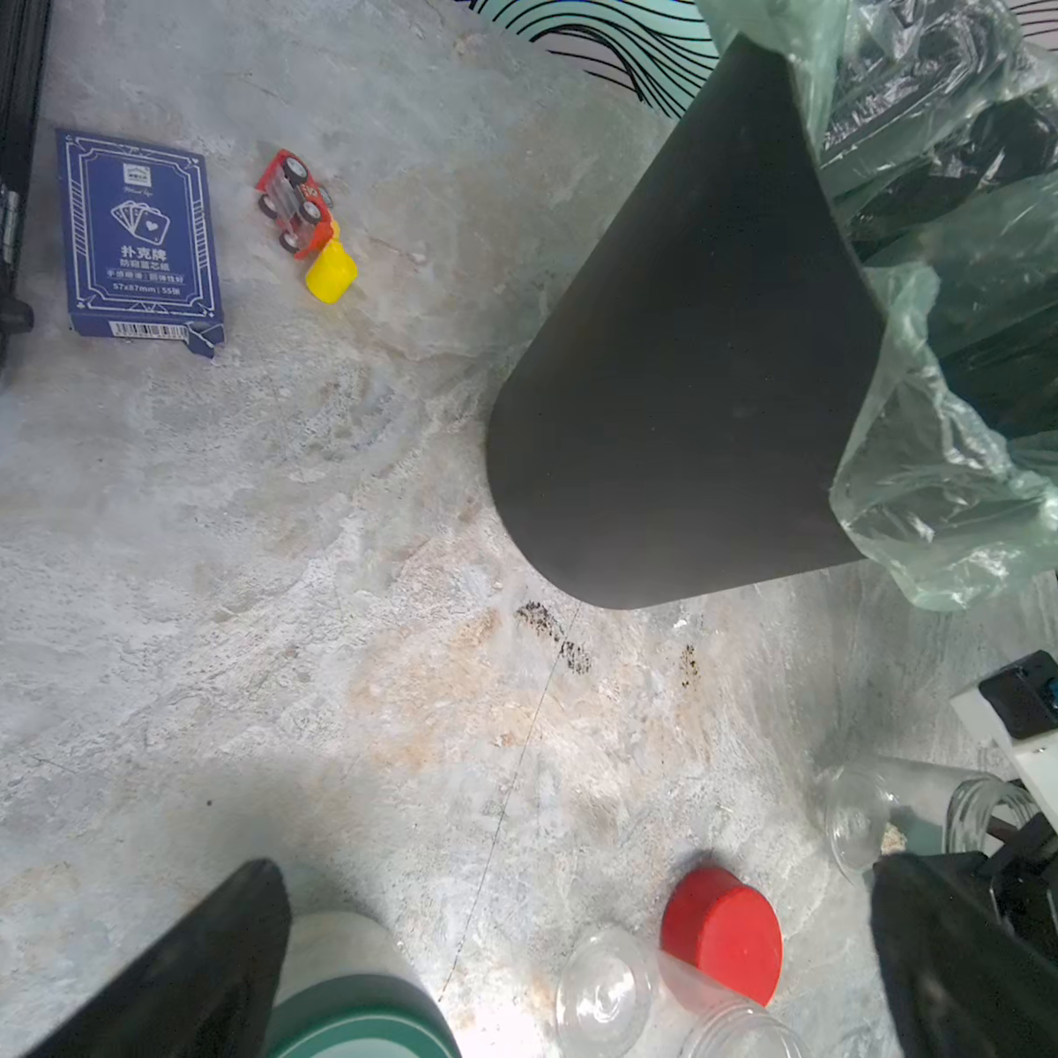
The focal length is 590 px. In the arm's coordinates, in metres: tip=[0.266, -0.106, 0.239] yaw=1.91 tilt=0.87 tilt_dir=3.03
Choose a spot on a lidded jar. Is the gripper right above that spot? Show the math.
Lidded jar: at (366, 990)
Spot straight below the gripper: (363, 779)
Offset right in the picture ≈ -0.009 m
Offset up in the picture ≈ -0.052 m
Picture right, in the arm's axes = (cos(yaw), sin(yaw)) = (cos(1.91), sin(1.91)) = (-0.333, 0.943)
Picture up, in the arm's axes = (-sin(yaw), cos(yaw)) = (-0.943, -0.333)
Move = offset right × picture right + offset up × picture up = -0.009 × (-0.333, 0.943) + (-0.052) × (-0.943, -0.333) = (0.052, 0.009) m
Goal = tip + move = (0.266, -0.106) + (0.052, 0.009) = (0.318, -0.097) m
Distance to move = √(0.052² + 0.009²) = 0.053 m
Lined up (within 0.02 m)? 0.053 ≥ 0.02, so no
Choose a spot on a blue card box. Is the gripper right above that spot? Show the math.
Blue card box: at (137, 239)
Spot straight below the gripper: (363, 779)
Offset right in the picture ≈ -0.128 m
Offset up in the picture ≈ 0.231 m
Picture right, in the arm's axes = (cos(yaw), sin(yaw)) = (cos(1.91), sin(1.91)) = (-0.333, 0.943)
Picture up, in the arm's axes = (-sin(yaw), cos(yaw)) = (-0.943, -0.333)
Move = offset right × picture right + offset up × picture up = -0.128 × (-0.333, 0.943) + 0.231 × (-0.943, -0.333) = (-0.175, -0.198) m
Goal = tip + move = (0.266, -0.106) + (-0.175, -0.198) = (0.091, -0.304) m
Distance to move = √((-0.175)² + (-0.198)²) = 0.264 m
Lined up (within 0.02 m)? 0.264 ≥ 0.02, so no
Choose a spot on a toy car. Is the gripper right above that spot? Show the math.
Toy car: at (293, 204)
Spot straight below the gripper: (363, 779)
Offset right in the picture ≈ -0.066 m
Offset up in the picture ≈ 0.276 m
Picture right, in the arm's axes = (cos(yaw), sin(yaw)) = (cos(1.91), sin(1.91)) = (-0.333, 0.943)
Picture up, in the arm's axes = (-sin(yaw), cos(yaw)) = (-0.943, -0.333)
Move = offset right × picture right + offset up × picture up = -0.066 × (-0.333, 0.943) + 0.276 × (-0.943, -0.333) = (-0.238, -0.154) m
Goal = tip + move = (0.266, -0.106) + (-0.238, -0.154) = (0.028, -0.260) m
Distance to move = √((-0.238)² + (-0.154)²) = 0.283 m
Lined up (within 0.02 m)? 0.283 ≥ 0.02, so no
